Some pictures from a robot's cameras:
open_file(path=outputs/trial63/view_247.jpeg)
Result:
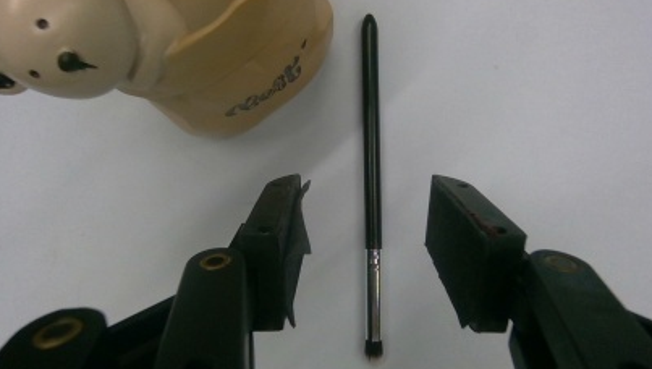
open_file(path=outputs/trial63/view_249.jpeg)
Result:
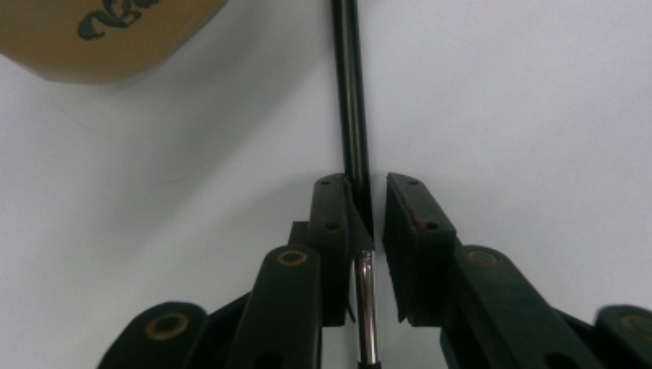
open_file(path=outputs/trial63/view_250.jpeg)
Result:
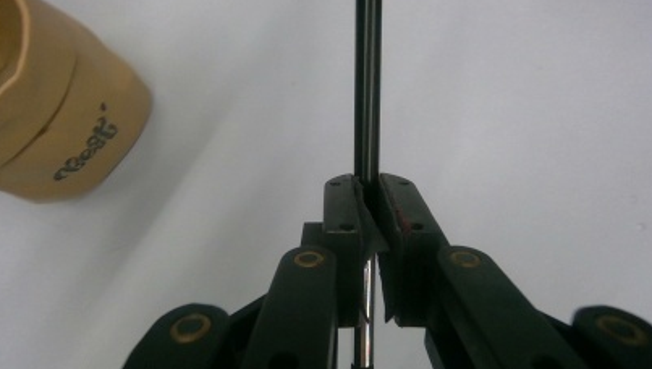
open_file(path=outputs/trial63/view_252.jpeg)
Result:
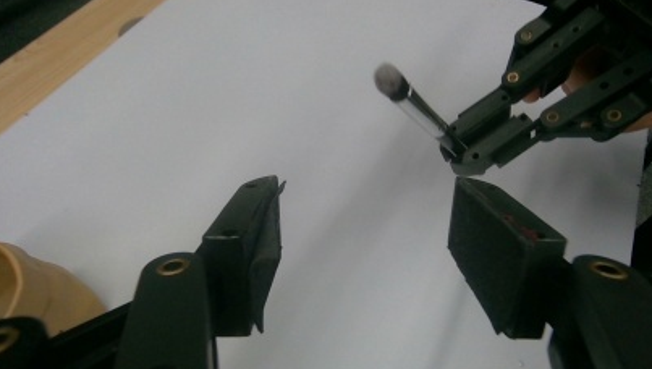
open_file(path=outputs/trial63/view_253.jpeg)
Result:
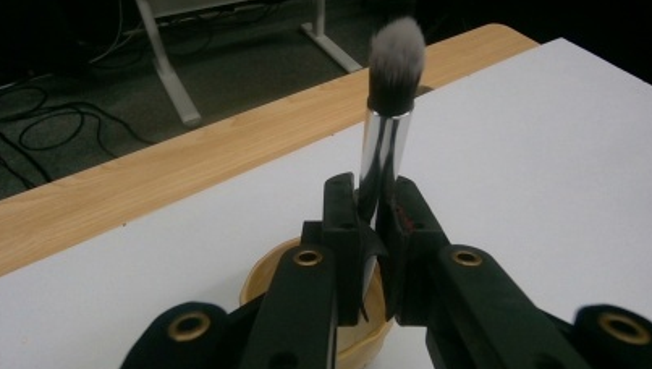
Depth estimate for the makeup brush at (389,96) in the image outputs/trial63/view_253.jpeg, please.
0.072 meters
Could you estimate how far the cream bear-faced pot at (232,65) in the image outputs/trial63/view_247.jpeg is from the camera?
0.100 meters
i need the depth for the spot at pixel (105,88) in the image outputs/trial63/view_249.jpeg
0.105 meters
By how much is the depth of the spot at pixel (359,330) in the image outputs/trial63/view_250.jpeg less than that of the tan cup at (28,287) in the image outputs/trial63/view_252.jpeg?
0.081 meters
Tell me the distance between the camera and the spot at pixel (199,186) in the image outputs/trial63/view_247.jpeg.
0.163 meters
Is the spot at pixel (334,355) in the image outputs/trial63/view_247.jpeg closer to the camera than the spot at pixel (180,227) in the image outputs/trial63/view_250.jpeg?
Yes
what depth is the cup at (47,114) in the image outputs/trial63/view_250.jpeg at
0.123 meters
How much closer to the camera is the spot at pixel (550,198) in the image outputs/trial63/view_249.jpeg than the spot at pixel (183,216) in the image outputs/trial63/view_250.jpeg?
0.078 meters
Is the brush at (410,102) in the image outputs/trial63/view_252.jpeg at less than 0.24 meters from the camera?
Yes
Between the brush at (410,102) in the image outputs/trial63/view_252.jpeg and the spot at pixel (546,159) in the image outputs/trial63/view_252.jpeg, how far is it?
0.256 meters
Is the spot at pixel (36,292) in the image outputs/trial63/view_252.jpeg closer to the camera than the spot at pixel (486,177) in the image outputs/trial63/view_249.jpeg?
No
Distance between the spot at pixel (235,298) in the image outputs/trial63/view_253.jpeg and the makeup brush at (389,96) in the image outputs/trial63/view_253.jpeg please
0.215 meters
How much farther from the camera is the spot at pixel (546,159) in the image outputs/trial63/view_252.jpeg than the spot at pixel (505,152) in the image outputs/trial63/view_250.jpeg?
0.116 meters
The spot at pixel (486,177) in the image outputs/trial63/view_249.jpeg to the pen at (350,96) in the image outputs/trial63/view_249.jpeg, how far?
0.047 meters
